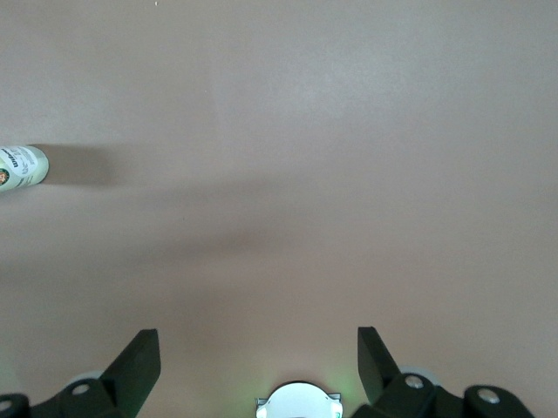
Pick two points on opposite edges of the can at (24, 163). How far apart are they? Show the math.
Physical span ≈ 7.0 cm
Edges: (24, 145), (24, 186)
Span in pixels = 186 − 145 = 41 px
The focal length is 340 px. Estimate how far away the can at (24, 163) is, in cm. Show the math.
Distance = focal length × physical span / span in pixels = 340 × 7.0 / 41 = 58.0 cm
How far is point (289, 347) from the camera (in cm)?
70.6
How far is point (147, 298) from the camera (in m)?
0.682
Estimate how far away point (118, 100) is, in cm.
59.0
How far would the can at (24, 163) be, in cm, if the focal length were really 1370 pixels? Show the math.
Distance = focal length × physical span / span in pixels = 1370 × 7.0 / 41 = 233.9 cm
